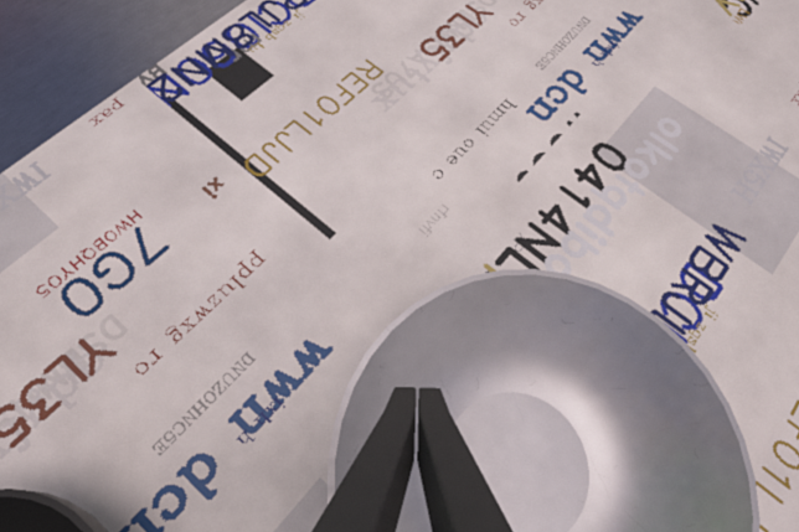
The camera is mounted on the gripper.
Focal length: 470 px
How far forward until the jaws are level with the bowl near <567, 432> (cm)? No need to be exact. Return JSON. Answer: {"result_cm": 10}
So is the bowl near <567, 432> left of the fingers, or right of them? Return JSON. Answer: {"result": "right"}
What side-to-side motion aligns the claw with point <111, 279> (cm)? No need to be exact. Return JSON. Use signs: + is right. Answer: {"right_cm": -18}
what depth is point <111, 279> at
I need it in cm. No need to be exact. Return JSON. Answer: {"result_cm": 28}
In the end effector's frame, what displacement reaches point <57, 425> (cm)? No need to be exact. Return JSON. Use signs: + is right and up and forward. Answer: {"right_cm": -19, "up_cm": -5, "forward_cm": 8}
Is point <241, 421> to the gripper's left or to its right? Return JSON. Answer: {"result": "left"}
